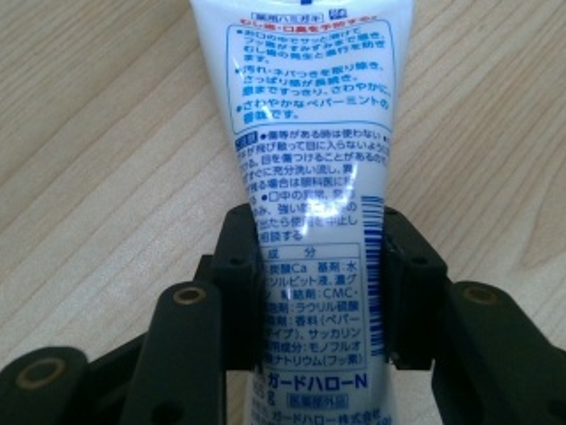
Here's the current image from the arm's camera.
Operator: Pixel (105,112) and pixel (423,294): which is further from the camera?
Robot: Pixel (105,112)
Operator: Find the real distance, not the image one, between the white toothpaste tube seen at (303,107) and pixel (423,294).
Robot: Approx. 5.3 centimeters
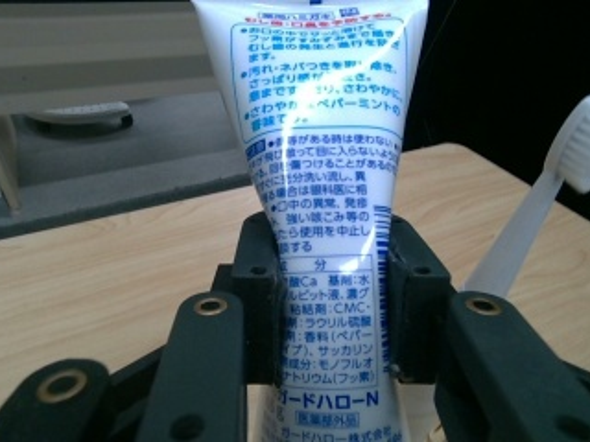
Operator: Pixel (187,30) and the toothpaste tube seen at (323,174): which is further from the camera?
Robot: Pixel (187,30)
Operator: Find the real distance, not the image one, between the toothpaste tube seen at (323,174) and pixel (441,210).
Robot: Approx. 41.8 centimeters
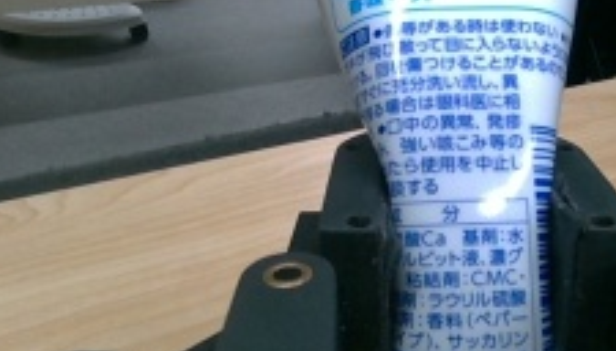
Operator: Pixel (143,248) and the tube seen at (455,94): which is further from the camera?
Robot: Pixel (143,248)
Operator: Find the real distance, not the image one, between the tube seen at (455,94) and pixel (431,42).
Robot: Approx. 0.8 centimeters
